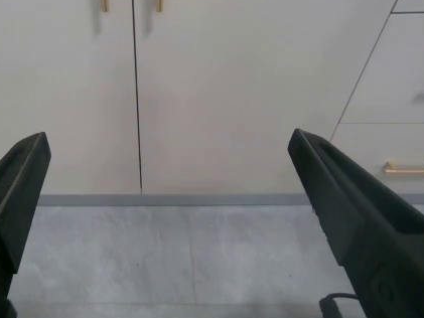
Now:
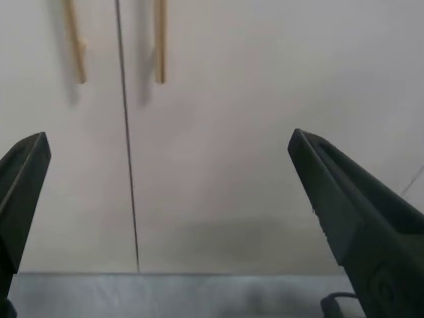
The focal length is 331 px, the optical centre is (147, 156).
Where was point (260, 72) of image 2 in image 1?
[223, 8]
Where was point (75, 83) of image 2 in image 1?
[100, 10]
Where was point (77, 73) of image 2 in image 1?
[102, 3]
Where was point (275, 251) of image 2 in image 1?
[248, 170]
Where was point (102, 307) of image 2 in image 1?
[110, 228]
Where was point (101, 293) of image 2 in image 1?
[110, 218]
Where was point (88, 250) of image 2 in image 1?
[102, 166]
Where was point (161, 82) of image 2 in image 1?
[158, 11]
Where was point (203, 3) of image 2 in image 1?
out of view
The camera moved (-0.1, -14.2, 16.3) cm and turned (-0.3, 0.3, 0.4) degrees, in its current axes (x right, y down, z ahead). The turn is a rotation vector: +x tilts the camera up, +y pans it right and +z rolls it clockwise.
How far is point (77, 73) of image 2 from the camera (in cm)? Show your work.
In image 1: (102, 3)
Lens distortion: small
Without the rotation = (102, 3) rotated by (0.3, -0.3, -0.4) degrees = (99, 1)
Parallax in y = 1 - 73 = -72 px
Pixels from centre = 1 - 156 = -155 px
Depth = (focal length * move down - pixels from centre * move ahead) / parallax = (331 * (-14.2) - (-155) * 16.3) / (-72) = (-4700.2 - (-2526.5)) / (-72) = -2173.7 / (-72) = 30.2 cm
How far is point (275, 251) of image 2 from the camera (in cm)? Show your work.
In image 1: (248, 170)
Lens distortion: small
Without the rotation = (248, 170) rotated by (0.3, -0.3, -0.4) degrees = (246, 168)
Parallax in y = 168 - 251 = -83 px
Pixels from centre = 168 - 156 = 12 px
Depth = (focal length * move down - pixels from centre * move ahead) / parallax = (331 * (-14.2) - 12 * 16.3) / (-83) = (-4700.2 - 195.6) / (-83) = -4895.8 / (-83) = 59.0 cm
